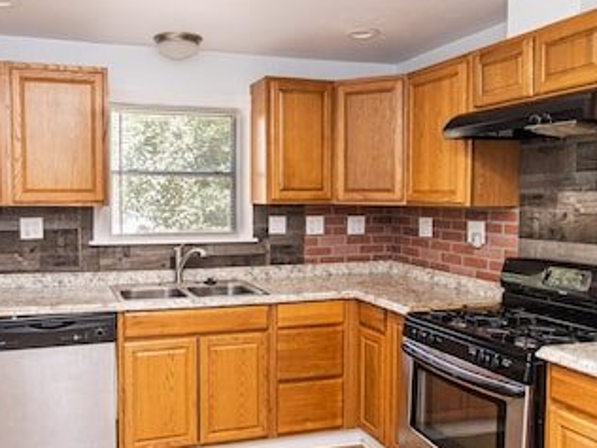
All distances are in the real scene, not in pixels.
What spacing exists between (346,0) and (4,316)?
7.42 ft

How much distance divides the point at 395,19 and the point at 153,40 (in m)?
1.39

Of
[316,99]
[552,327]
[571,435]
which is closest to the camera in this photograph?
[571,435]

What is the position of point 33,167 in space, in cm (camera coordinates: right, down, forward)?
(-144, -31, 288)

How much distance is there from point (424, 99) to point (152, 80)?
1.64 meters

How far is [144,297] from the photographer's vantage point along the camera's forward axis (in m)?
3.22

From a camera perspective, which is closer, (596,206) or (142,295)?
(596,206)

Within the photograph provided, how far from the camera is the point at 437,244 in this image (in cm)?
373

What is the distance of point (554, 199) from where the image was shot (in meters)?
2.90

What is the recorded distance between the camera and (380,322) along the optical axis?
10.3 ft

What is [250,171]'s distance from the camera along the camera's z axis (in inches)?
147

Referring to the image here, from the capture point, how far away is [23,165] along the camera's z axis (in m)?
2.86

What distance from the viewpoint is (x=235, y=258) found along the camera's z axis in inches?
146

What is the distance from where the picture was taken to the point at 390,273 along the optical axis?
410 centimetres

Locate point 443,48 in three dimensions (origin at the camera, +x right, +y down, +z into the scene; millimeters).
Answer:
(882, -1107, 3713)

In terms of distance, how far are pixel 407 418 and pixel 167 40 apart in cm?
240

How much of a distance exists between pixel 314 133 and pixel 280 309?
1.12 metres

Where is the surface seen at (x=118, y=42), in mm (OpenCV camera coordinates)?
(-1116, -1117, 3340)

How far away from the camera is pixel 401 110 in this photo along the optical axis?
3410 mm

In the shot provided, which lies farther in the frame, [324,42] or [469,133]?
[324,42]

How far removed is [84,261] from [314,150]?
1.58m

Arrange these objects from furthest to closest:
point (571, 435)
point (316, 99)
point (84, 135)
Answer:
1. point (316, 99)
2. point (84, 135)
3. point (571, 435)

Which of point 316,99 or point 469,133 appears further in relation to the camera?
point 316,99
